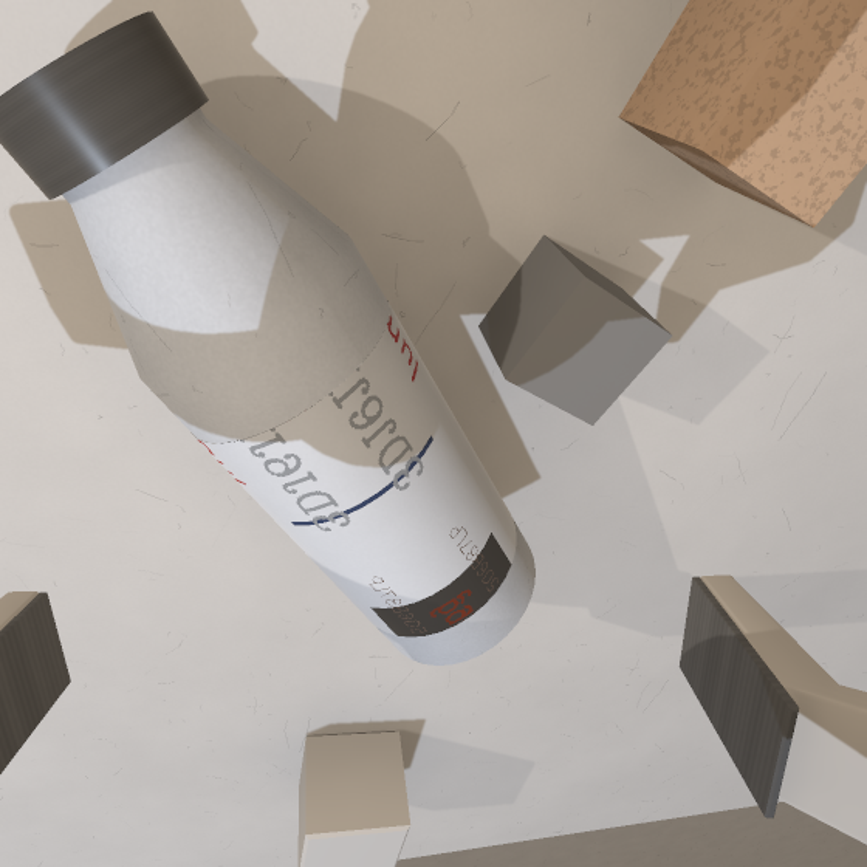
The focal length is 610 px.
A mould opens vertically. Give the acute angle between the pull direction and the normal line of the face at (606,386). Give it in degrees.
0
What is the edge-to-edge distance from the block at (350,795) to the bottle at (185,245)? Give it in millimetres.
101
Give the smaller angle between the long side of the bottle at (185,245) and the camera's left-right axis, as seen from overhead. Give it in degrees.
64
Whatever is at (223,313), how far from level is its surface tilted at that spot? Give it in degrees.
22
